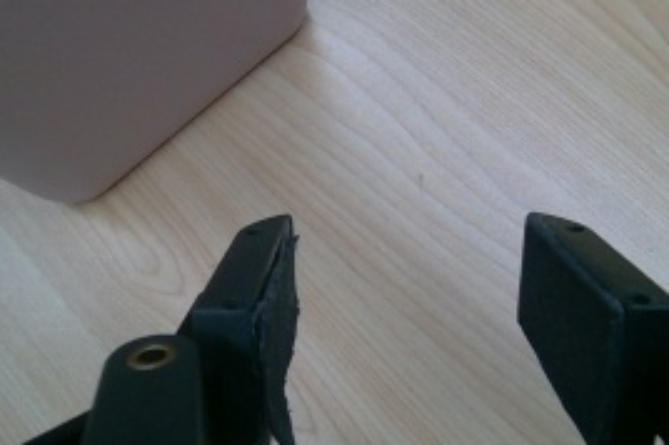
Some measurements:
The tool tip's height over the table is 0.107 metres.
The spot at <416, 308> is 0.000 metres above the table.
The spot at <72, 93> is 0.061 metres above the table.
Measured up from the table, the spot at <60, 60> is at 0.076 metres.
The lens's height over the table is 0.217 metres.
